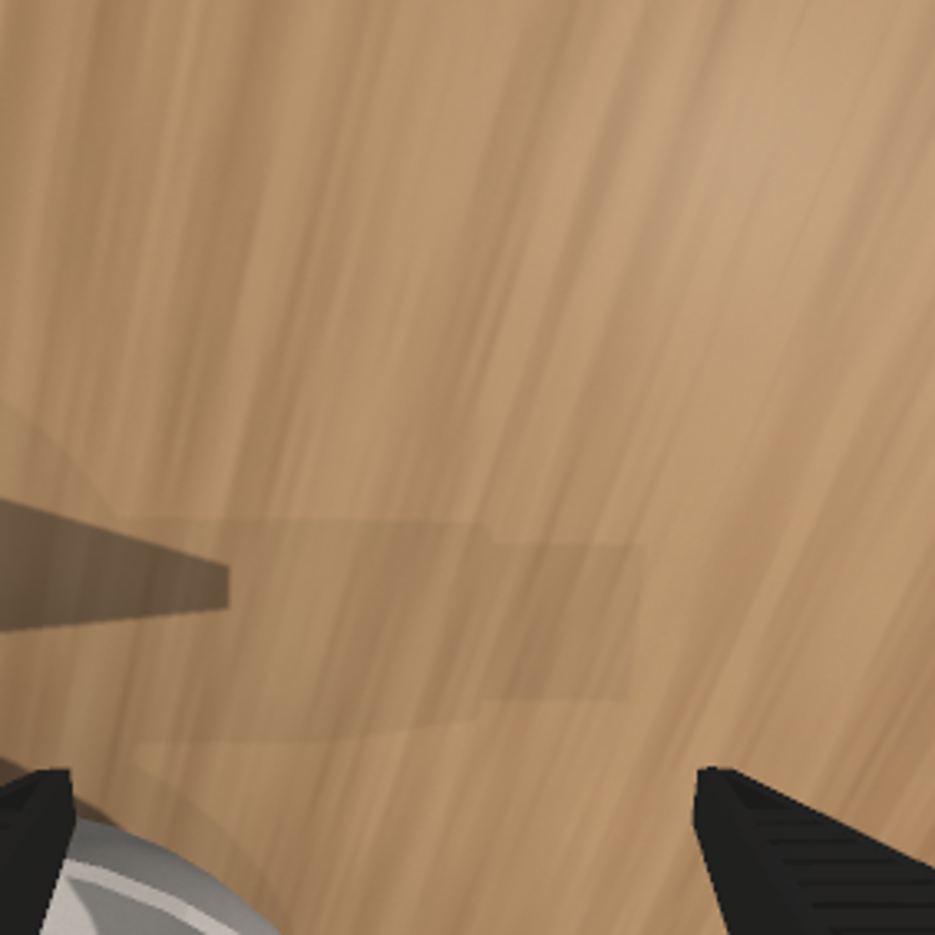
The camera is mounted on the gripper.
In the wrist view, how should the gripper be shifted to sit in line with point (292, 847), in inches? Answer: Left by 0.7 in, down by 1.9 in
Point (259, 692), left of the hand or right of it? Answer: Left
Distance the end effector must still advance to come level with point (292, 847), in inches? Answer: 2.1 in
What's the left-right and up-down distance between where the gripper is pointing and point (345, 797), in inches? Answer: Left by 0.3 in, down by 1.5 in
how far ahead along the gripper direction is point (345, 797)
Measure in inches. Answer: 2.1 in
What's the remaining forward stroke to point (259, 692), in inches? Answer: 2.1 in
